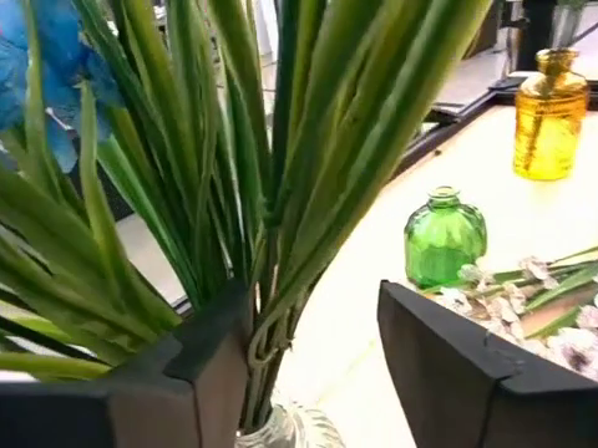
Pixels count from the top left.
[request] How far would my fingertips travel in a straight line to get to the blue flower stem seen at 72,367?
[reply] 6.3 centimetres in a straight line.
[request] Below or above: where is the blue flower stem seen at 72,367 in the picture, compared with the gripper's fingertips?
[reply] The blue flower stem seen at 72,367 appears below the gripper's fingertips in the picture.
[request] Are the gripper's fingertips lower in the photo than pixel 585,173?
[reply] Yes.
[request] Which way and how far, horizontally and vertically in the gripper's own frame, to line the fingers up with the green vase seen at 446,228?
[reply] Move 11.8 centimetres to the right and 5.1 centimetres down.
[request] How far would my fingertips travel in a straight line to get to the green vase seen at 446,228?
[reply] 23.4 centimetres in a straight line.
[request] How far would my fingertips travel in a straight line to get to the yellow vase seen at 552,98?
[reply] 42.5 centimetres in a straight line.
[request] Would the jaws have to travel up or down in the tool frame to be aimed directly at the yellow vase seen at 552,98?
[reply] Go up.
